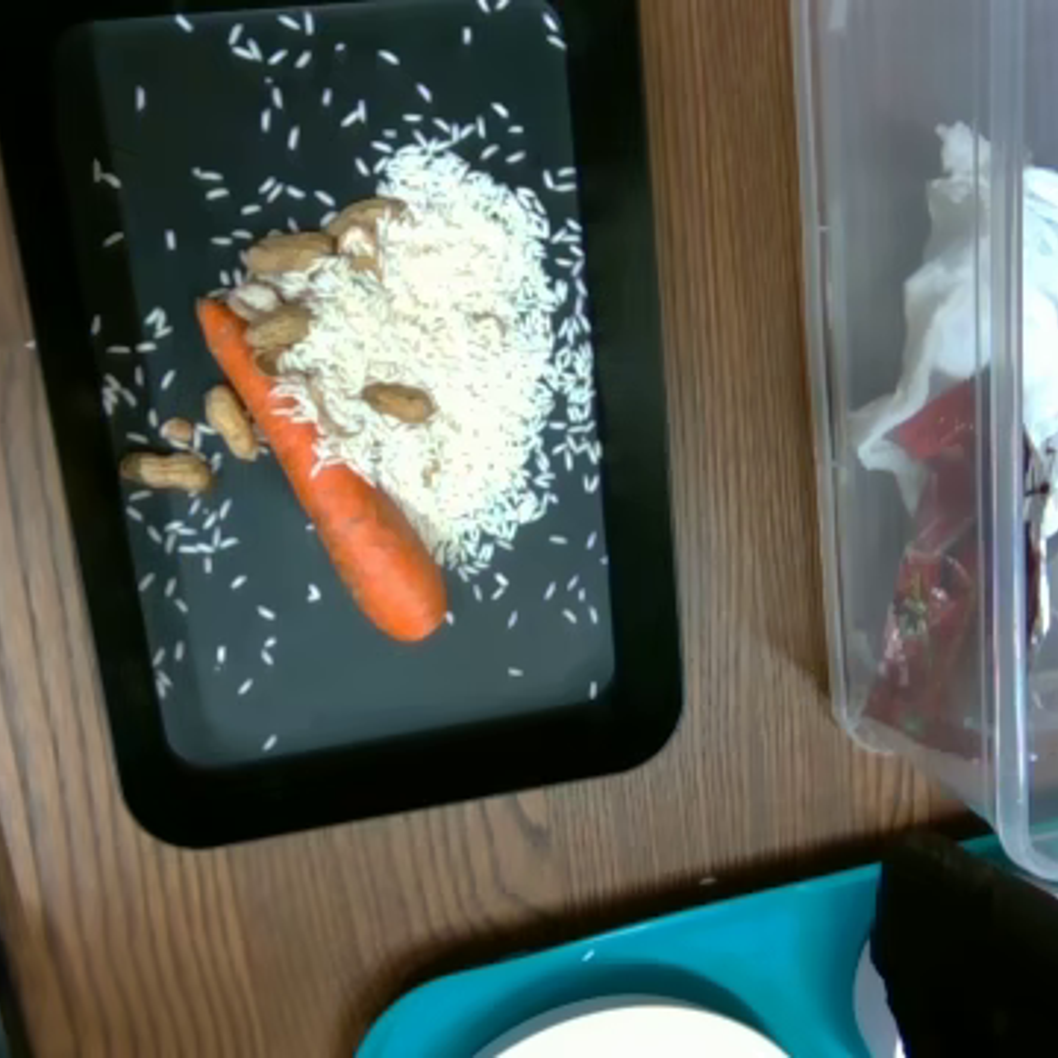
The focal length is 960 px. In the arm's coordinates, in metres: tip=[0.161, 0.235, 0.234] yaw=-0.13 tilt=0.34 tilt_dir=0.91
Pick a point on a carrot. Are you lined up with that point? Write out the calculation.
Carrot: at (380, 556)
Going straight down, the gripper lands at: (299, 517)
Error right in the picture ≈ 0.025 m
Error up in the picture ≈ -0.009 m
Picture right, in the arm's axes = (cos(yaw), sin(yaw)) = (cos(-0.13), sin(-0.13)) = (0.992, -0.130)
Picture up, in the arm's axes = (-sin(yaw), cos(yaw)) = (0.130, 0.992)
Move = error right × picture right + error up × picture up = 0.025 × (0.992, -0.130) + (-0.009) × (0.130, 0.992) = (0.024, -0.012) m
Target = tip + move = (0.161, 0.235) + (0.024, -0.012) = (0.185, 0.223) m
Distance to move = √(0.024² + (-0.012)²) = 0.027 m
Lined up (within 0.02 m)? 0.027 ≥ 0.02, so no
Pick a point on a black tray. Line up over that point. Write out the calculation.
Black tray: at (360, 730)
Going straight down, the gripper lands at: (299, 517)
Error right in the picture ≈ 0.021 m
Error up in the picture ≈ -0.078 m
Picture right, in the arm's axes = (cos(yaw), sin(yaw)) = (cos(-0.13), sin(-0.13)) = (0.992, -0.130)
Picture up, in the arm's axes = (-sin(yaw), cos(yaw)) = (0.130, 0.992)
Move = error right × picture right + error up × picture up = 0.021 × (0.992, -0.130) + (-0.078) × (0.130, 0.992) = (0.011, -0.080) m
Target = tip + move = (0.161, 0.235) + (0.011, -0.080) = (0.172, 0.155) m
Distance to move = √(0.011² + (-0.080)²) = 0.081 m
Already lined up (within 0.02 m)? 0.081 ≥ 0.02, so no
